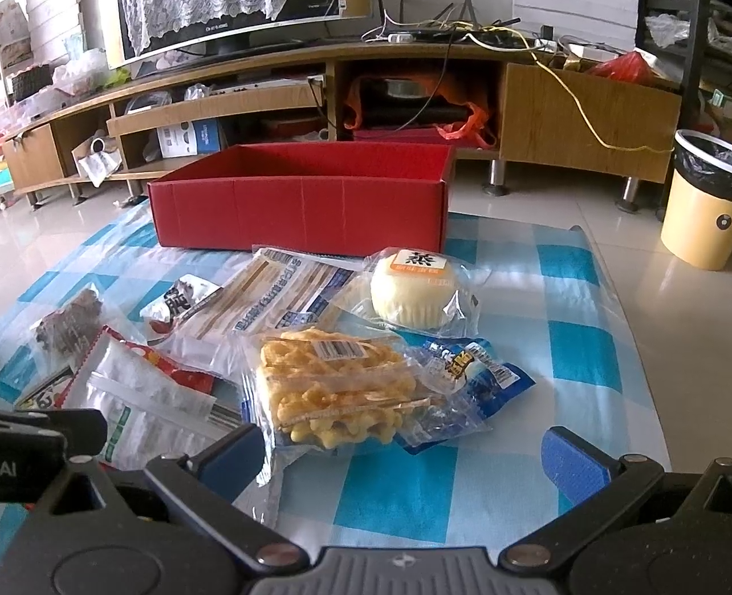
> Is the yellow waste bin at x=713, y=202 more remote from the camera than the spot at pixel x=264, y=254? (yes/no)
yes
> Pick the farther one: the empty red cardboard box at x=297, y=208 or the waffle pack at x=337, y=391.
the empty red cardboard box
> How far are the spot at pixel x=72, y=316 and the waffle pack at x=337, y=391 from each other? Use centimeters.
24.6 centimeters
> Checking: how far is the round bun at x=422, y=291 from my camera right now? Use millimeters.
271 millimeters
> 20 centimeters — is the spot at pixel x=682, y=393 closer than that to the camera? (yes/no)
no
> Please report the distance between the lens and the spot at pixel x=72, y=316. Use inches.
11.2 inches
